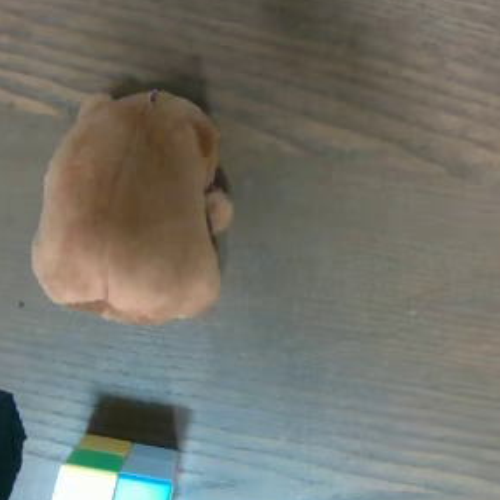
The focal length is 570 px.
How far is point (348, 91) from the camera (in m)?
0.34
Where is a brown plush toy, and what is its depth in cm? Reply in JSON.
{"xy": [138, 208], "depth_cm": 23.3}
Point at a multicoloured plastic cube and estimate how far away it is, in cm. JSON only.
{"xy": [114, 485], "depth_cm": 25.4}
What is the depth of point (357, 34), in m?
0.34
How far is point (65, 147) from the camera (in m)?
0.24
